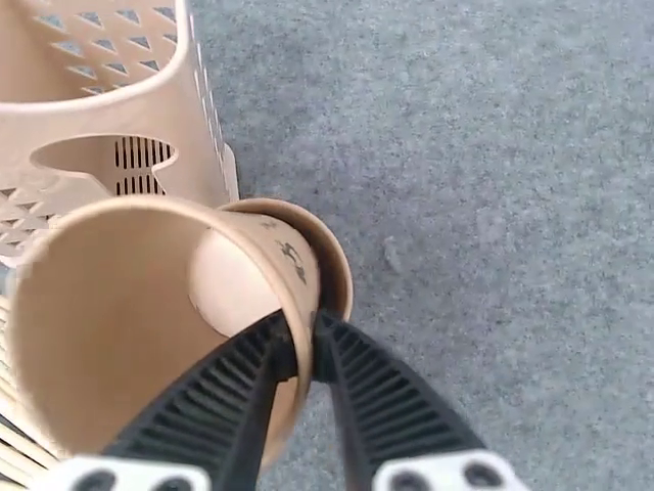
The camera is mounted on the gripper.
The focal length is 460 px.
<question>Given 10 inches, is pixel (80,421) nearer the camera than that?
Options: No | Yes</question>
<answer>Yes</answer>
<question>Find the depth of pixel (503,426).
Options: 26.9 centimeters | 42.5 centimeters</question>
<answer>26.9 centimeters</answer>
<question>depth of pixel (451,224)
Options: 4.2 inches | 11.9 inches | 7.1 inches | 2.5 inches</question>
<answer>11.9 inches</answer>
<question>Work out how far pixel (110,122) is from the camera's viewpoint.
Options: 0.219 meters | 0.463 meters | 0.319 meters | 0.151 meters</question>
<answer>0.151 meters</answer>
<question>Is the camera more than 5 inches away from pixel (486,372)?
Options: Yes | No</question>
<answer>Yes</answer>
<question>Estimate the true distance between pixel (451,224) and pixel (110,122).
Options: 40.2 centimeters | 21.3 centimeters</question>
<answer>21.3 centimeters</answer>
